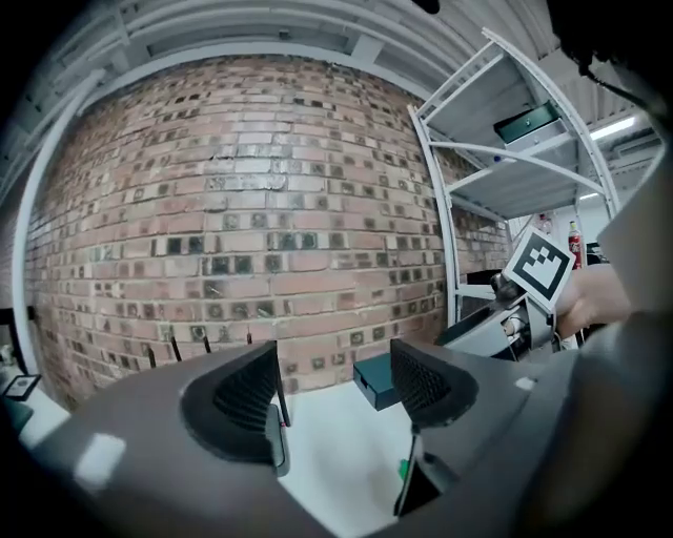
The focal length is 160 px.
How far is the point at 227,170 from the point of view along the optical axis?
369 millimetres

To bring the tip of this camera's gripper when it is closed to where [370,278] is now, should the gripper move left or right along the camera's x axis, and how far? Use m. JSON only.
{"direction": "right", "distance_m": 0.100}

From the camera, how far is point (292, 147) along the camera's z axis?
1.423ft

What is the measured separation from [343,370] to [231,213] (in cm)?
55.5

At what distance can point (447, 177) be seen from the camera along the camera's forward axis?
0.679m

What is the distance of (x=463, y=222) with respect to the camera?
677 mm

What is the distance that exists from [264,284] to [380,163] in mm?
583

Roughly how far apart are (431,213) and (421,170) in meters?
0.212

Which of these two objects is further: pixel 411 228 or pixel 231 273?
pixel 411 228

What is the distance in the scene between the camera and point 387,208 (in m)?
0.524

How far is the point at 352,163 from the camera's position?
0.496 metres

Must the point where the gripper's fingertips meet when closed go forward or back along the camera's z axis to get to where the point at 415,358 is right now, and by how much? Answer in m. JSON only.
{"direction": "back", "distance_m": 0.047}

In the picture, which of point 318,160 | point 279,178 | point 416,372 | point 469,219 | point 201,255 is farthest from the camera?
point 469,219

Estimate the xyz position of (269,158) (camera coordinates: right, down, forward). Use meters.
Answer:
(-0.201, -0.332, 0.410)

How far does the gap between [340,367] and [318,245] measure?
37.1 centimetres

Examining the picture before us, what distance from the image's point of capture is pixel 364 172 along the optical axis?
1.663 ft

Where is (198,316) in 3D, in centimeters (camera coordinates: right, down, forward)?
(-35.7, 13.1, 32.8)

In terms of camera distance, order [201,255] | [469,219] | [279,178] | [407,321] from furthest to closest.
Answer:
[469,219] > [407,321] > [279,178] > [201,255]

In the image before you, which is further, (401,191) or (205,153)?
(401,191)

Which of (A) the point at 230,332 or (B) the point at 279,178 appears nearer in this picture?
(A) the point at 230,332

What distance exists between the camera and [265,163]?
0.405 metres

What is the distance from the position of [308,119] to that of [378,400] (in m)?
0.901

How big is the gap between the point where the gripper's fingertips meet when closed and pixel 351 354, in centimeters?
40.4

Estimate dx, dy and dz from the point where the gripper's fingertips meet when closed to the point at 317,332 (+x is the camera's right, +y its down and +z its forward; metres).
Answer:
(-0.060, 0.131, 0.312)

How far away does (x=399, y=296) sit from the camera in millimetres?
513

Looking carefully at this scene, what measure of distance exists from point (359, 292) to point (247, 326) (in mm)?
323

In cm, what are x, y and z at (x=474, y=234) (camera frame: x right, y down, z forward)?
(77.4, -17.7, 71.1)
